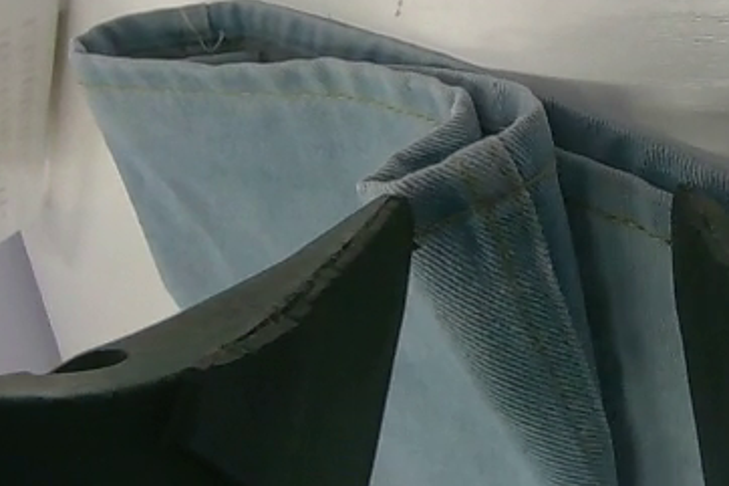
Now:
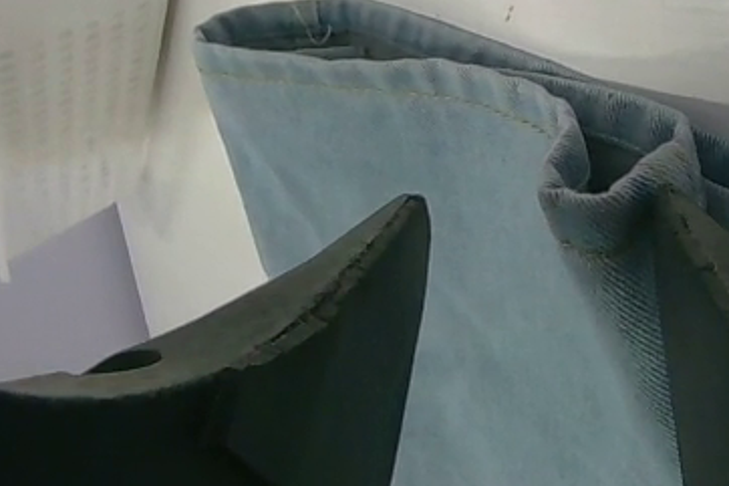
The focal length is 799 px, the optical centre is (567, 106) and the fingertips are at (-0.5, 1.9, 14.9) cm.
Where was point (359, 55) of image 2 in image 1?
[250, 59]
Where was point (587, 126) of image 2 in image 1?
[482, 117]
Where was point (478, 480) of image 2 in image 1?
out of view
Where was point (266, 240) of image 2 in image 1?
[165, 257]
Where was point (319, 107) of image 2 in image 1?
[209, 115]
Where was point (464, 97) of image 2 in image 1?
[356, 96]
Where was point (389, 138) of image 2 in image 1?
[284, 142]
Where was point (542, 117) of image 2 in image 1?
[438, 111]
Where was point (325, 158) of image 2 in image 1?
[219, 167]
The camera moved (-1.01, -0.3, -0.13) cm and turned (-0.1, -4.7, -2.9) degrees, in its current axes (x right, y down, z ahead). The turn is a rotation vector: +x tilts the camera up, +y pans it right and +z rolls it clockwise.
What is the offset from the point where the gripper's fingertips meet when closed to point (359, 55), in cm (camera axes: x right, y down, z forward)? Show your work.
Same point in image 1: (250, 59)
Lens distortion: small
Without the rotation = (250, 59) rotated by (0.1, 4.7, 2.9) degrees = (326, 45)
Disparity in x = 326 − 359 = -33 px
Pixels from centre = 326 − 567 = -241 px
Depth = (focal length × move right − pixels from centre × move ahead) / disparity = (799 × (-1.01) − (-241) × (-0.13)) / (-33) = (-806.99 − 31.33) / (-33) = -838.32 / (-33) = 25.4 cm
Right of the camera = (x − centre x) × depth / focal length = (359 − 567) × 25.4 / 799 = -6.6 cm
Down from the camera = (y − centre y) × depth / focal length = (55 − 106) × 25.4 / 799 = -1.6 cm
From the fingertips = (right, down, depth) − fingertips = (-6.6, -1.6, 25.4) − (-0.5, 1.9, 14.9) = (-6.1, -3.5, 10.5) cm
Is that point where the fingertips would close? no
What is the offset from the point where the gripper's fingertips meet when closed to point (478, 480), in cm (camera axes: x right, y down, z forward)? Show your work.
Same point in image 1: out of view, so can't triangulate
Depth ≈ 26.4 cm
Right of the camera ≈ -3.0 cm
Down from the camera ≈ 12.5 cm
From the fingertips = (right, down, depth) − fingertips = (-3.0, 12.5, 26.4) − (-0.5, 1.9, 14.9) = (-2.5, 10.6, 11.5) cm
Is that point where the fingertips would close? no
